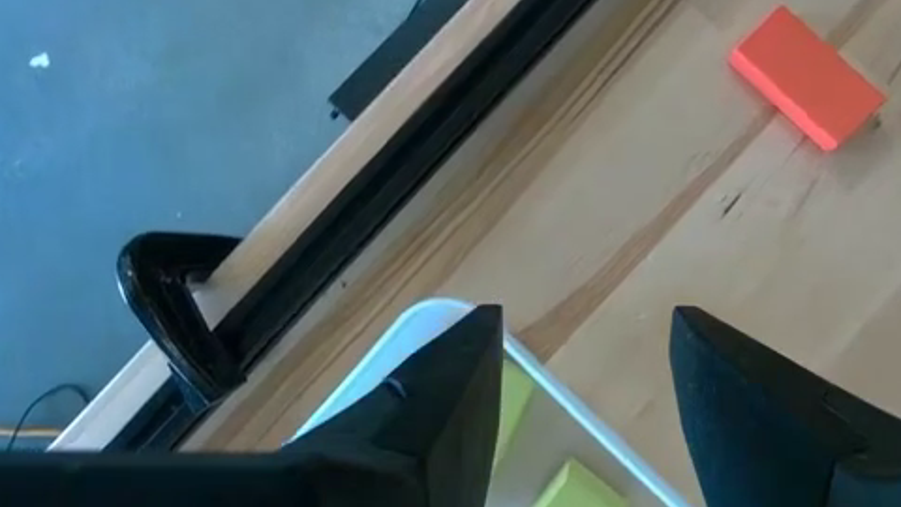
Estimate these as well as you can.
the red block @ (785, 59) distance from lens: 25.8 centimeters
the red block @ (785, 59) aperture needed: 3.3 centimeters
